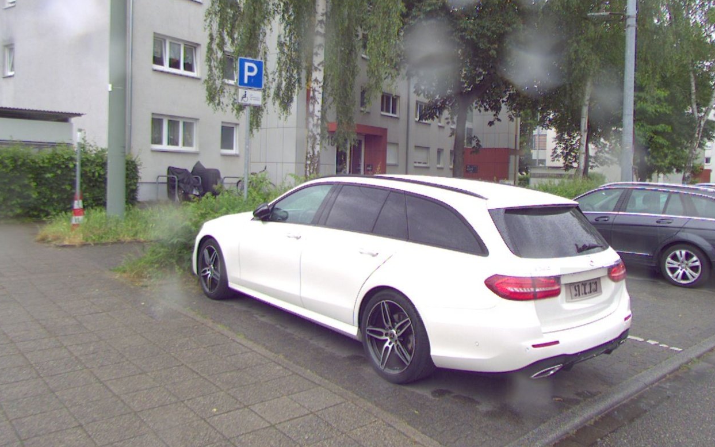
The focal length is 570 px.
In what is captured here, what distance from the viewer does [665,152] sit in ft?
159

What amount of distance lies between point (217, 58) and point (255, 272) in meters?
7.57

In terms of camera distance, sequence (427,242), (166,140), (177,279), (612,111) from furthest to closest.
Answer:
(612,111) > (166,140) > (177,279) > (427,242)

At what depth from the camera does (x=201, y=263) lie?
22.0ft

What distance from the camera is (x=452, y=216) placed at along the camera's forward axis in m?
4.19

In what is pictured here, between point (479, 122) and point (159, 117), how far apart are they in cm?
2752

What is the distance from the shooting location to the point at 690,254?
8409mm

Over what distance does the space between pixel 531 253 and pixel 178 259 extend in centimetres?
466

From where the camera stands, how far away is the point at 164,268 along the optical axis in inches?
285

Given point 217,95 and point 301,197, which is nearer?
point 301,197

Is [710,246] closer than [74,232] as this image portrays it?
Yes

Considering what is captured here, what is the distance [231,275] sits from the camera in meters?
6.18

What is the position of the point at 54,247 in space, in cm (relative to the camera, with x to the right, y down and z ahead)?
(-475, 35, 897)

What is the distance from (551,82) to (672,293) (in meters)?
20.5

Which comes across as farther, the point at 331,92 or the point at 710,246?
the point at 331,92

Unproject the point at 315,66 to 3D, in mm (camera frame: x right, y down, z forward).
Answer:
(-961, -3453, 12845)

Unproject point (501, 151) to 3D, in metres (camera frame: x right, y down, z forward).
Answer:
(9.77, -4.69, 38.47)

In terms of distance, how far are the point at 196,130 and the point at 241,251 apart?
15974 millimetres

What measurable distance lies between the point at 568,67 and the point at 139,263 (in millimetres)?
21249

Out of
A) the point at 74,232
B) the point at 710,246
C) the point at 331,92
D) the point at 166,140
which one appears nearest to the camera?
the point at 710,246

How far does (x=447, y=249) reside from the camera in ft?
13.3

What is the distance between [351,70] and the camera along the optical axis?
49.7 feet

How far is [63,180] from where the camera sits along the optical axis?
1267 cm
